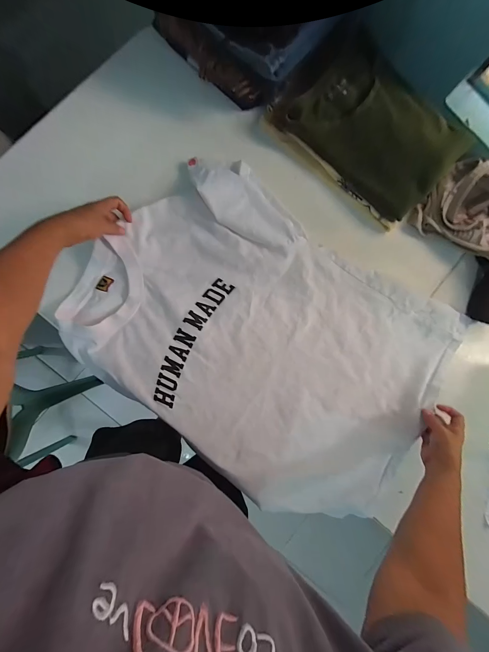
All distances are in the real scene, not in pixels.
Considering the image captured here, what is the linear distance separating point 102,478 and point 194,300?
330 mm

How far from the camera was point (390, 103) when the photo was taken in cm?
47.1

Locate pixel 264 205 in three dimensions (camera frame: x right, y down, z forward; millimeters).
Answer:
(38, -230, 496)

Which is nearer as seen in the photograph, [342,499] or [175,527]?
[175,527]

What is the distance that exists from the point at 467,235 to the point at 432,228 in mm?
65

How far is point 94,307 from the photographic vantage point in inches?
18.50

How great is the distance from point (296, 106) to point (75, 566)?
66.9cm

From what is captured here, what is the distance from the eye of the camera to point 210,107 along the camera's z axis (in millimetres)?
511

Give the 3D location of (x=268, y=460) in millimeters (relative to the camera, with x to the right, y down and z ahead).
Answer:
(45, 255, 493)

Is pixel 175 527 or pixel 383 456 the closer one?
pixel 175 527

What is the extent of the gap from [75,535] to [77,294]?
407 mm

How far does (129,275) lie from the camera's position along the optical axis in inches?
18.72

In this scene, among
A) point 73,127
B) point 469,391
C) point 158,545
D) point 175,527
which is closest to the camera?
point 158,545

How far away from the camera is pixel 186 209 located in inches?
18.90

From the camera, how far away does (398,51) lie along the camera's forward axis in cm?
47.0

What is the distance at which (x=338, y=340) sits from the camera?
52.8 cm

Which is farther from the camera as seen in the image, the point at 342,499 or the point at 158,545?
the point at 342,499

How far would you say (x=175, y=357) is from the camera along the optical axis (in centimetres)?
49.1

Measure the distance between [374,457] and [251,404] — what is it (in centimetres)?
26.7

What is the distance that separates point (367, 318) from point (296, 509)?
402 mm

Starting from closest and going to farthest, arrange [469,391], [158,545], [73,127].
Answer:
1. [158,545]
2. [73,127]
3. [469,391]

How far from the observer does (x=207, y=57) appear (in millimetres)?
470

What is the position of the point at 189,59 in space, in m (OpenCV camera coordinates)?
(-0.107, -0.517, 0.506)
